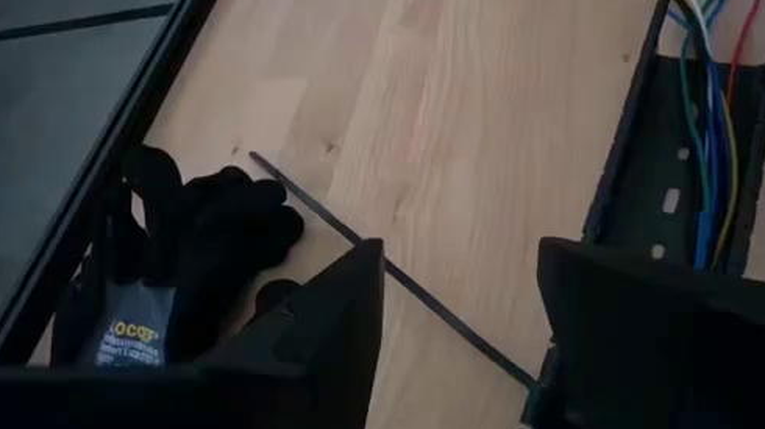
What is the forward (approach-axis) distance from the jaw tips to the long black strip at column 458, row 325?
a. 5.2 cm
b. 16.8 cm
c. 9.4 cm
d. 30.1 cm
c
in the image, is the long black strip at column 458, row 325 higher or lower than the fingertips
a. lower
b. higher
a
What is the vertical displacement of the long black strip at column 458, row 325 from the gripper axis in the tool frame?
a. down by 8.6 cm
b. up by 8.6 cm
a
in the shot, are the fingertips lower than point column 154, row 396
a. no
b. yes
a
